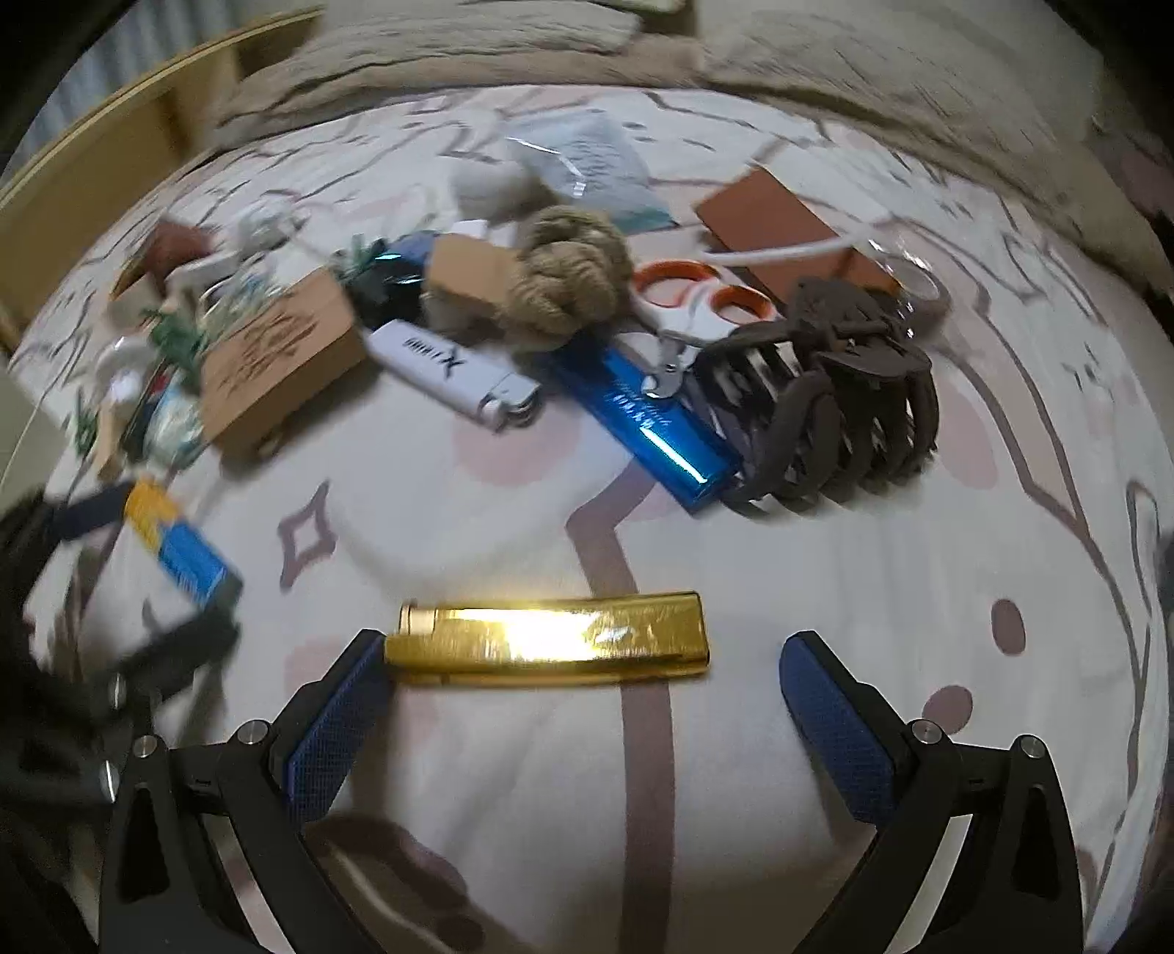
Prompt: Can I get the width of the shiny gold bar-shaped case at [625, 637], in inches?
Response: 0.8 in

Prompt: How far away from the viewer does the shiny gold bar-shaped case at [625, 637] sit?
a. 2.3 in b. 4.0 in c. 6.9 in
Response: b

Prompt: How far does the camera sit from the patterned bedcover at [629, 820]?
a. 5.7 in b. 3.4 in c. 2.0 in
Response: b

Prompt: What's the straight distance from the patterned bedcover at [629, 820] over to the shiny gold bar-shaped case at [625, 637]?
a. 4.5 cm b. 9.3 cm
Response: a

